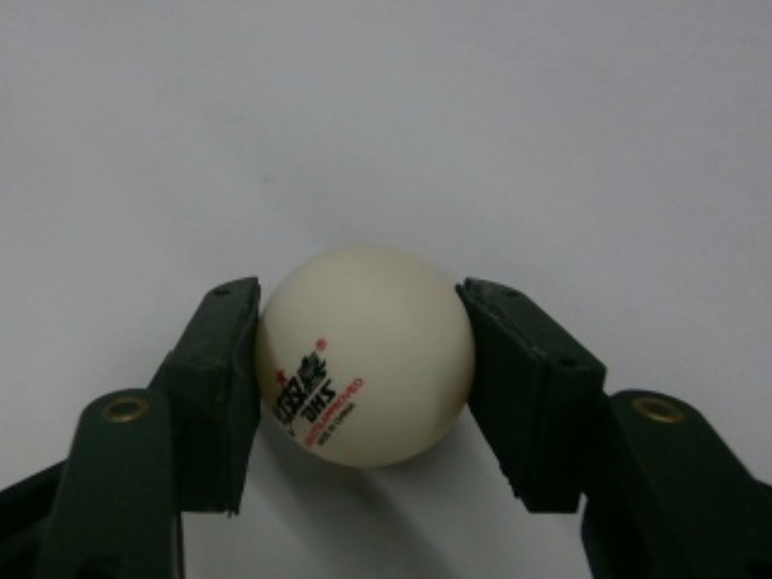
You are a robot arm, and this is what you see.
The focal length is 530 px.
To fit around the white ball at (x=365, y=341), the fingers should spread 1.3 in.
